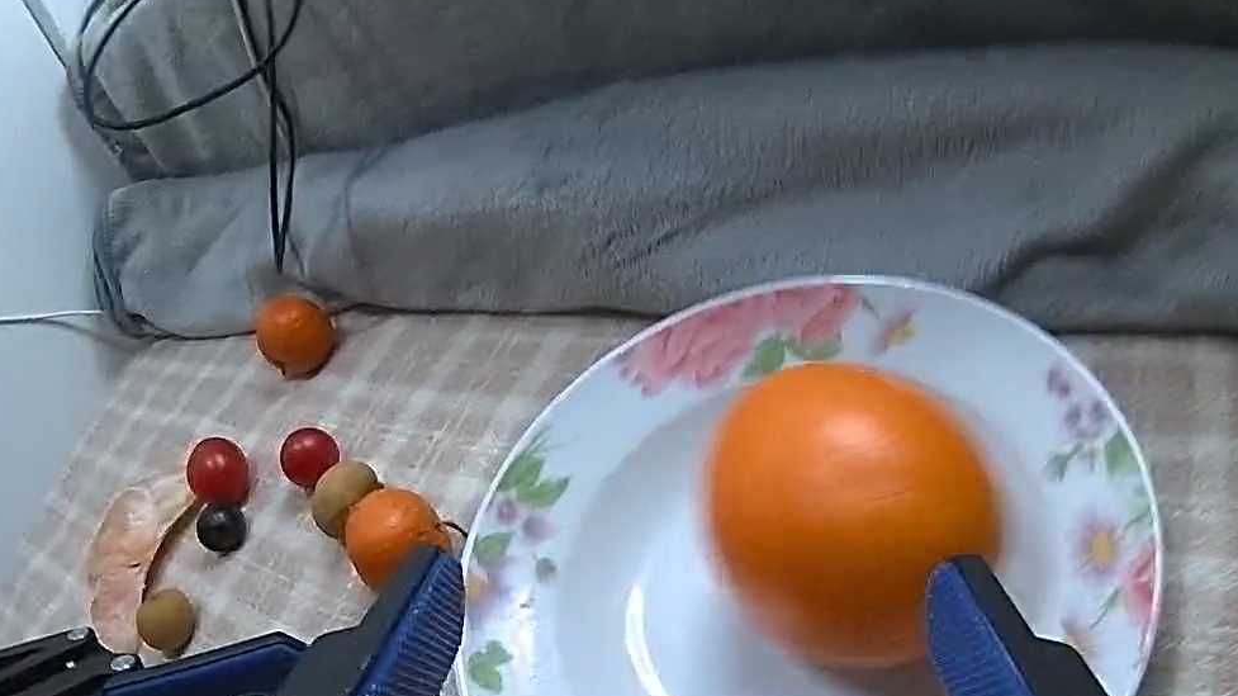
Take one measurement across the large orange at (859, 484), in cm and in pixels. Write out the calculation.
True size ~ 6.2 cm
Opposite edges: (756, 627), (927, 393)
Size in pixels = sqrt((927 - 756)**2 + (627 - 393)**2) = 290 px
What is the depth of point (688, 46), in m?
0.270
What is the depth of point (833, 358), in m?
0.232
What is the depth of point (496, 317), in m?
0.337
